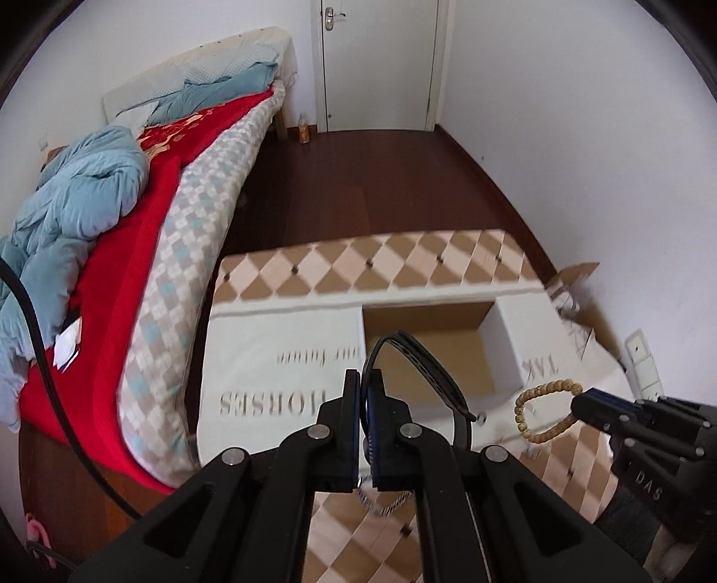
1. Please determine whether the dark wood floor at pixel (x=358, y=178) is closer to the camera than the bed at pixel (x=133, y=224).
No.
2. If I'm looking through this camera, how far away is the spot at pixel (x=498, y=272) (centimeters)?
43.9 cm.
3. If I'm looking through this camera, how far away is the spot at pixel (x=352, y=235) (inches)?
44.9 in.
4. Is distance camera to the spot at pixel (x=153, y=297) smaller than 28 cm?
No.
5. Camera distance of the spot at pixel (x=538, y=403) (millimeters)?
309 mm.
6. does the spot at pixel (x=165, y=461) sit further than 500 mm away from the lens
No.
